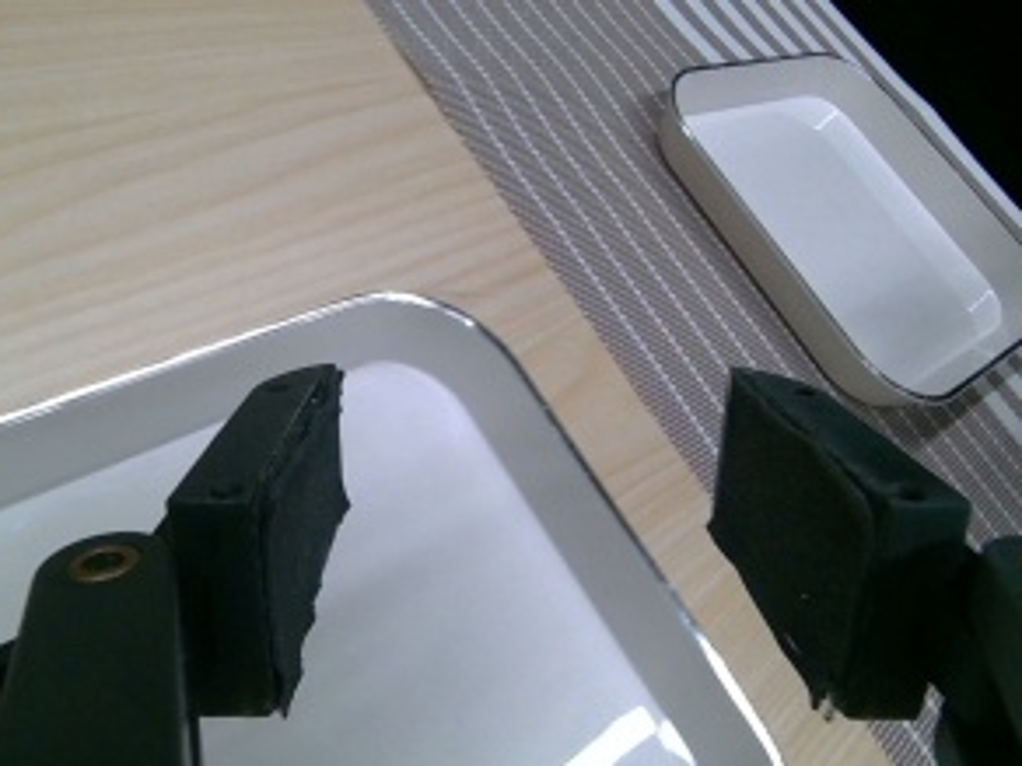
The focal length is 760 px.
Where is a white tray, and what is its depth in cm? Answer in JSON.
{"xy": [894, 271], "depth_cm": 31.3}
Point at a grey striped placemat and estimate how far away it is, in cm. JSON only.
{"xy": [547, 50], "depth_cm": 29.2}
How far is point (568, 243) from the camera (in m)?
0.244
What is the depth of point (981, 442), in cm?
27.9
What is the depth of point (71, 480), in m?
0.149
